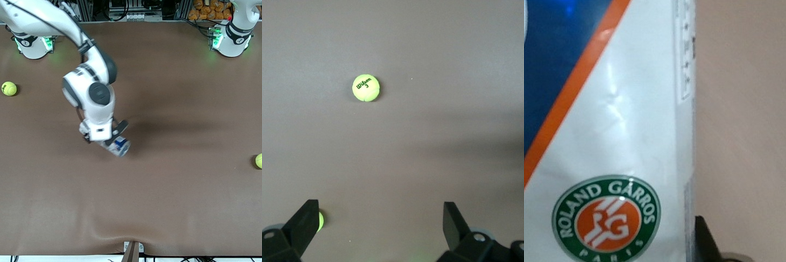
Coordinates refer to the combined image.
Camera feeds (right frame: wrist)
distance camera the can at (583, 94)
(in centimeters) 7.9 cm
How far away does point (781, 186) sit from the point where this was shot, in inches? 12.0 in
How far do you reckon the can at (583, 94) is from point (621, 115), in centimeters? 1.1 cm
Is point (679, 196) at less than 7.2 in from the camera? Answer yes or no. Yes
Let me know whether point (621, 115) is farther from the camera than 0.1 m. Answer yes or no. No
